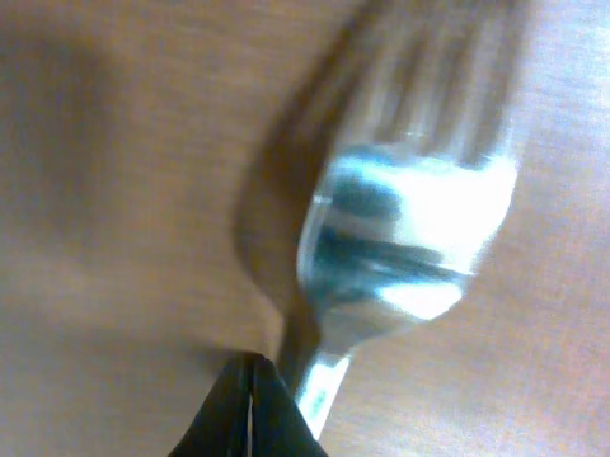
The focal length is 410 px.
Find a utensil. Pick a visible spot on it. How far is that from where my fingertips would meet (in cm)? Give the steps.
Where the fingertips would meet: at (247, 378), depth: about 9.5 cm
Utensil: at (408, 210), depth: about 7.6 cm
Forward = object depth - fingertip depth = 7.6 - 9.5 = -1.9 cm
Right of the fingertips: about 3.0 cm
Down from the fingertips: about -3.8 cm
Distance = sqrt(forward^2 + right^2 + down^2) = sqrt((-1.9)^2 + 3.0^2 + (-3.8)^2) = 5.2 cm
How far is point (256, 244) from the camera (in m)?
0.08
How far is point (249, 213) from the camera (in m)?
0.08
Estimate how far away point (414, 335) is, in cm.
8.7
